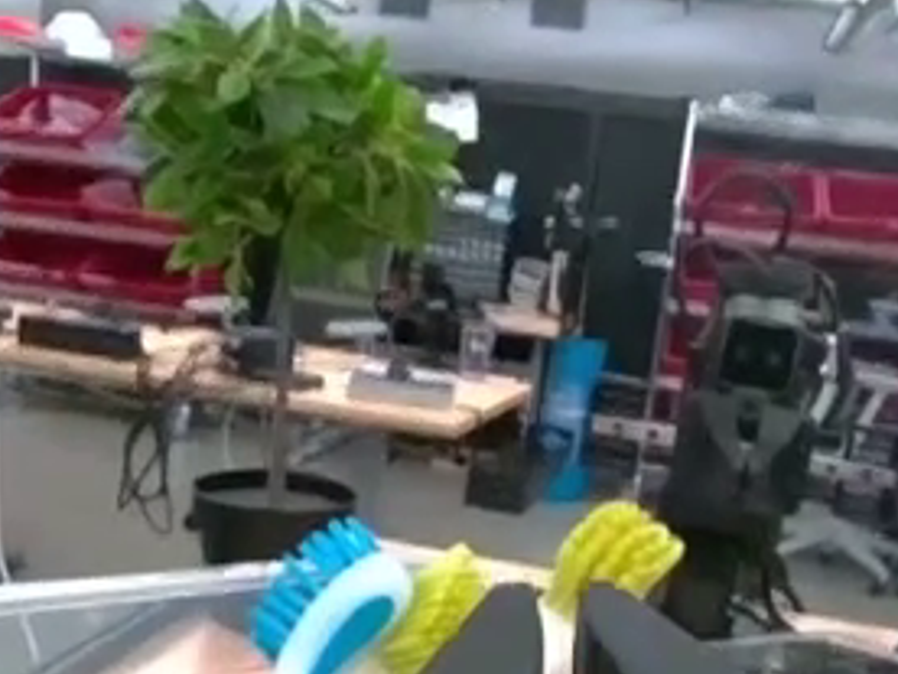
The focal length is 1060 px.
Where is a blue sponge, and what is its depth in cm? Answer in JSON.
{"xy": [340, 542], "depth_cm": 42.7}
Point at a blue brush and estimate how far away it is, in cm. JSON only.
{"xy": [333, 607], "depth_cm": 40.0}
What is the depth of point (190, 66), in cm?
63.6
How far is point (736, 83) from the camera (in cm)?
480.9
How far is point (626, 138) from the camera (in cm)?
483.1
